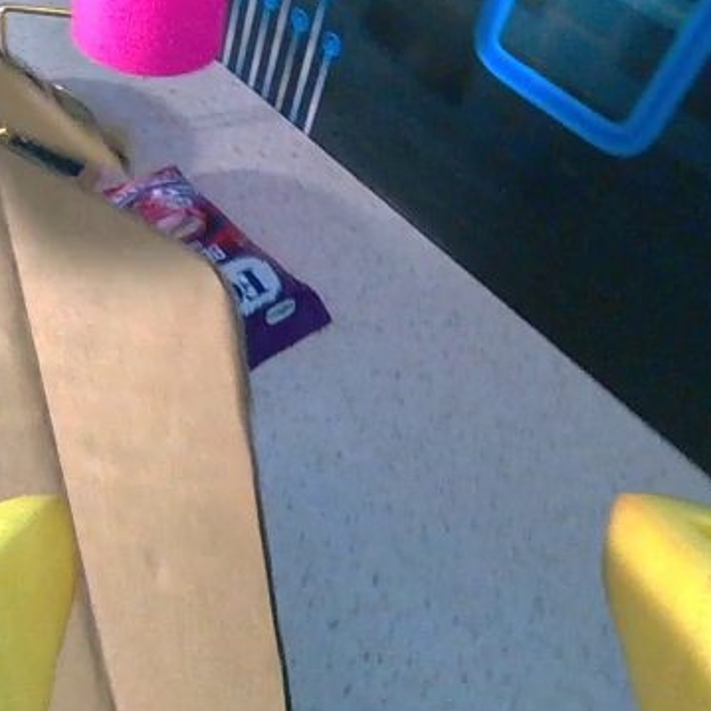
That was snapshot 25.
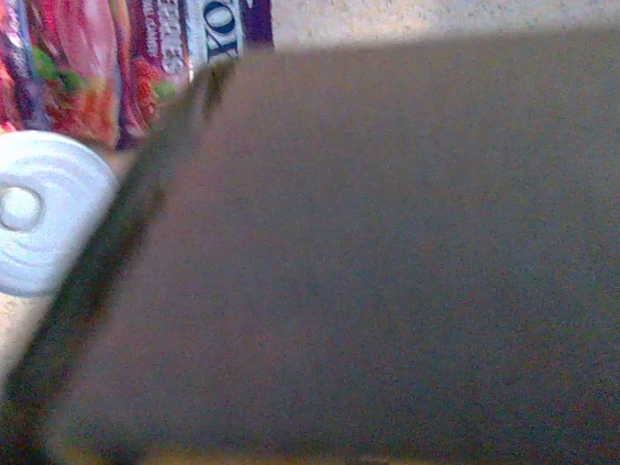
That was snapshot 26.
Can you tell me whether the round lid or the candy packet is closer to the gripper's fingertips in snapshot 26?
round lid
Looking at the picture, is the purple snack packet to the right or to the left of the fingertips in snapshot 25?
left
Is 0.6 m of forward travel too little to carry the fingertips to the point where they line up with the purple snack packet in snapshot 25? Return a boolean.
false
